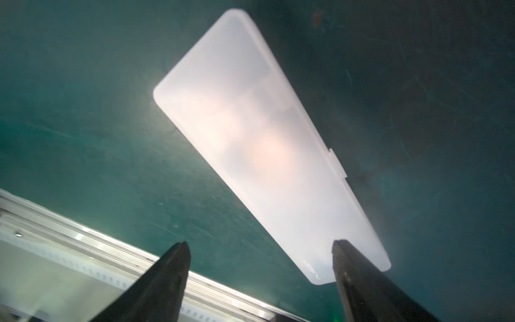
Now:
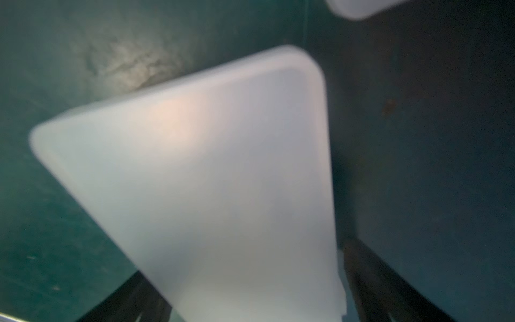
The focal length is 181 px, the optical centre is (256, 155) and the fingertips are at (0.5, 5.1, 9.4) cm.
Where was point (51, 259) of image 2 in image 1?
[170, 202]
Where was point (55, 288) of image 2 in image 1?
[175, 225]
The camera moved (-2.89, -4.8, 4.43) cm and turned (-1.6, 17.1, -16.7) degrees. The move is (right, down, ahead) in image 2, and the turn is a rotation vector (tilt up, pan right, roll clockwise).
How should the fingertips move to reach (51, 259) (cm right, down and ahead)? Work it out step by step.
Same point in image 1: (170, 202)
Lens distortion: small
With the camera's turn undone = (170, 202) rotated by (1.6, -17.1, 16.7) degrees = (79, 165)
Parallax in y = 165 - 259 = -94 px
Pixels from centre = 165 - 155 = 10 px
Depth = (focal length × move down - pixels from centre × move ahead) / parallax = (181 × (-4.8) - 10 × 4.43) / (-94) = (-868.8 - 44.3) / (-94) = -913.1 / (-94) = 9.7 cm
Right of the camera ≈ -11.0 cm
Down from the camera ≈ 5.2 cm
Offset = (right, down, depth) - fingertips = (-11.0, 5.2, 9.7) - (0.5, 5.1, 9.4) = (-11.5, 0.1, 0.3) cm
Between the fingers? no
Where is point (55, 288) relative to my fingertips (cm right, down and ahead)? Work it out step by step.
Same point in image 1: (175, 225)
Lens distortion: small
With the camera's turn undone = (175, 225) rotated by (1.6, -17.1, 16.7) degrees = (78, 194)
Parallax in y = 194 - 288 = -94 px
Pixels from centre = 194 - 155 = 39 px
Depth = (focal length × move down - pixels from centre × move ahead) / parallax = (181 × (-4.8) - 39 × 4.43) / (-94) = (-868.8 - 172.77) / (-94) = -1041.57 / (-94) = 11.1 cm
Right of the camera ≈ -12.4 cm
Down from the camera ≈ 7.6 cm
Offset = (right, down, depth) - fingertips = (-12.4, 7.6, 11.1) - (0.5, 5.1, 9.4) = (-12.9, 2.5, 1.7) cm
Between the fingers? no
